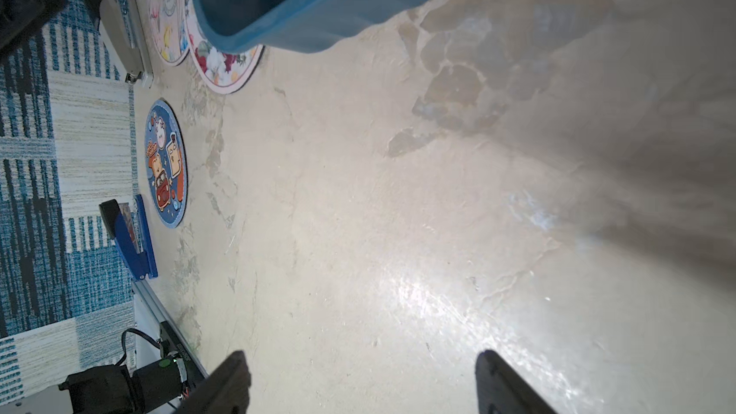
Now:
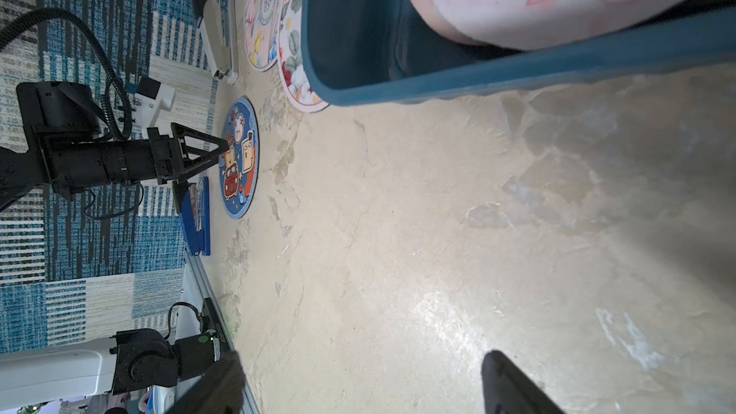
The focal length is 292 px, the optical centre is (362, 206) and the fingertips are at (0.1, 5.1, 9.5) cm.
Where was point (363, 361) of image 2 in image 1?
[323, 322]
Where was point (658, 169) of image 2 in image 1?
[526, 54]
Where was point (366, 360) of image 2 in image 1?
[326, 321]
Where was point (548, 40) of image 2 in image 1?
out of view
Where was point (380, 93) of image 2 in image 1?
[271, 21]
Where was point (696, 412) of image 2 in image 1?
[586, 253]
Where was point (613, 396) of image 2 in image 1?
[527, 266]
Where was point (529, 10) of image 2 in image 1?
out of view
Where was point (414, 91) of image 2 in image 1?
[299, 7]
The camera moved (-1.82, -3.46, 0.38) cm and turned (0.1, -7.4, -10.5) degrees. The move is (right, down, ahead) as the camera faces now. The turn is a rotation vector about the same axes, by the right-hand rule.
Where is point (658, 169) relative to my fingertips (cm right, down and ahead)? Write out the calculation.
Same point in image 1: (526, 54)
Lens distortion: small, but non-square pixels can throw off triangulation
Depth by eye ≈ 11.9 cm
Right of the camera = (x - centre x) × depth / focal length = (658 - 362) × 11.9 / 292 = 12.1 cm
Down from the camera = (y - centre y) × depth / focal length = (169 - 206) × 11.9 / 292 = -1.5 cm
Offset = (right, down, depth) - fingertips = (12.1, -1.5, 11.9) - (0.1, 5.1, 9.5) = (12.0, -6.6, 2.4) cm
Would closing now pinch that exact spot? no
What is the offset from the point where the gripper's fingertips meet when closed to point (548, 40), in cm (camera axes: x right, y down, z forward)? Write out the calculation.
Same point in image 1: out of view, so can't triangulate
Depth by eye ≈ 11.8 cm
Right of the camera ≈ 7.6 cm
Down from the camera ≈ -6.3 cm
Offset = (right, down, depth) - fingertips = (7.6, -6.3, 11.8) - (0.1, 5.1, 9.5) = (7.5, -11.4, 2.3) cm
Would closing now pinch that exact spot? no
